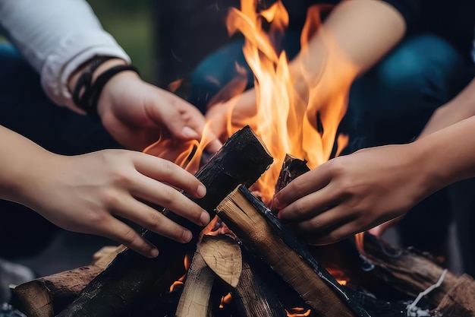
### i need the depth for the split firewood at pixel (x=407, y=270)
I'd say 87.9 centimetres.

### i need the depth for the black beaded bracelet at pixel (x=95, y=86)
I'd say 99.7 centimetres.

### Distance, the split firewood at pixel (x=407, y=270) to the black beaded bracelet at pixel (x=95, y=86)?
approx 40.8 centimetres

### how long the black beaded bracelet at pixel (x=95, y=86) in real life
6.9 centimetres end to end.

